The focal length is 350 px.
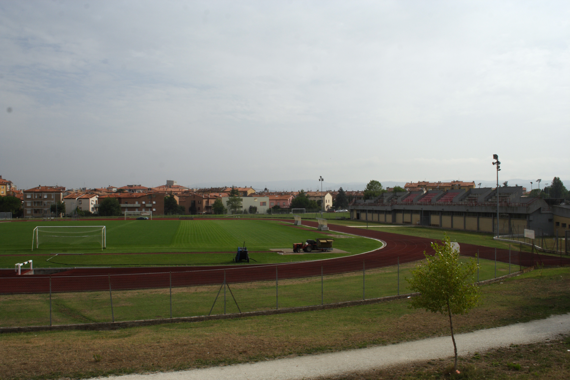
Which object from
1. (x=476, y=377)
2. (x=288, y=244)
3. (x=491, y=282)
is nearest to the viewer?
(x=476, y=377)

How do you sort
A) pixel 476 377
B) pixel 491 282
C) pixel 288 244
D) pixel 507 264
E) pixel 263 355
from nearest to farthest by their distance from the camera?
1. pixel 476 377
2. pixel 263 355
3. pixel 491 282
4. pixel 507 264
5. pixel 288 244

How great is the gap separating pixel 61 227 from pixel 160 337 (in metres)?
42.9

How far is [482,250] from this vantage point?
37531mm

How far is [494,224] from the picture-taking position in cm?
5591

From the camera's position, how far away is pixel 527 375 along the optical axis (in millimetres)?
8953

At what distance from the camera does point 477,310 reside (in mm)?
14883

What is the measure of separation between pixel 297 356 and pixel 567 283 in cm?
1787

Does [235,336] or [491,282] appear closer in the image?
[235,336]

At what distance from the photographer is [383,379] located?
350 inches

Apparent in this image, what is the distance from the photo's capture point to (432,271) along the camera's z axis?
9852mm

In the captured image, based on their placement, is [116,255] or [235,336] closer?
[235,336]

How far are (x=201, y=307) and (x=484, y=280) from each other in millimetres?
17695

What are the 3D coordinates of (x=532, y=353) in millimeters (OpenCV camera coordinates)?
(7322, 4814, 10406)

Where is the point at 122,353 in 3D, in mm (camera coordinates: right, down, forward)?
(-4932, 4962, 10672)

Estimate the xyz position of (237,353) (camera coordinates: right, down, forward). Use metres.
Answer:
(-1.45, 4.99, 10.73)

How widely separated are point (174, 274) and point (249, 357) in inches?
639

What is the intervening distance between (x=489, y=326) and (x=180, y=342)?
1096 centimetres

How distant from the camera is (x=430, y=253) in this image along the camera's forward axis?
122 ft

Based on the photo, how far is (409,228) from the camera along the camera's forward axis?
66375 millimetres

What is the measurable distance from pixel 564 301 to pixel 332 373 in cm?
1302

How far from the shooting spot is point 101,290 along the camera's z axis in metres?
20.4

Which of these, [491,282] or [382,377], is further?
[491,282]
